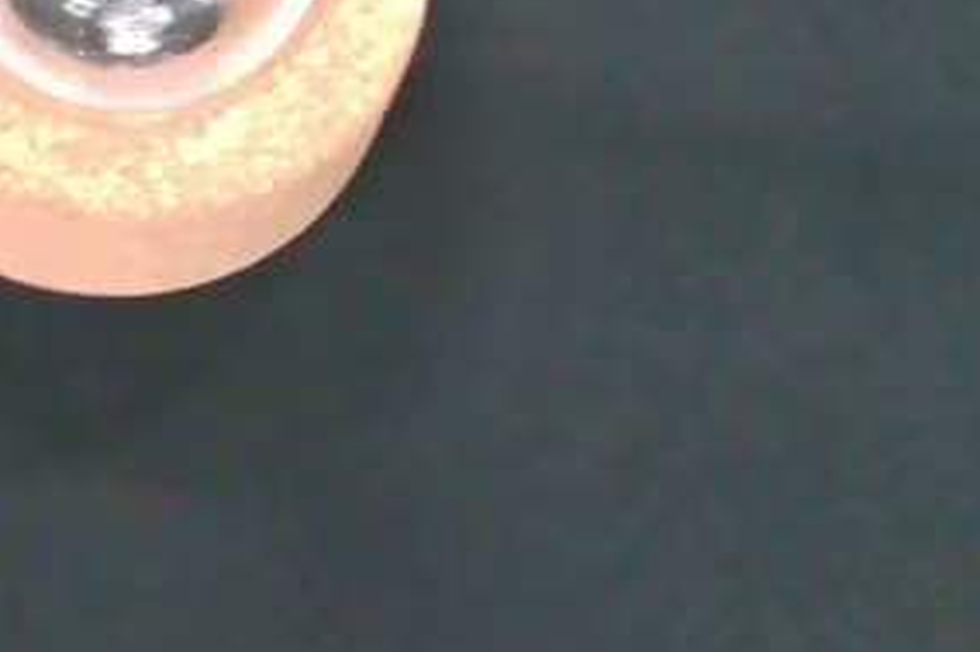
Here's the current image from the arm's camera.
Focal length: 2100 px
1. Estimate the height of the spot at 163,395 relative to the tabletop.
around 0 mm
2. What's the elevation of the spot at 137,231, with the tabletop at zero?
around 23 mm
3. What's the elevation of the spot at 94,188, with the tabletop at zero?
around 28 mm
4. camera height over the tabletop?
around 265 mm
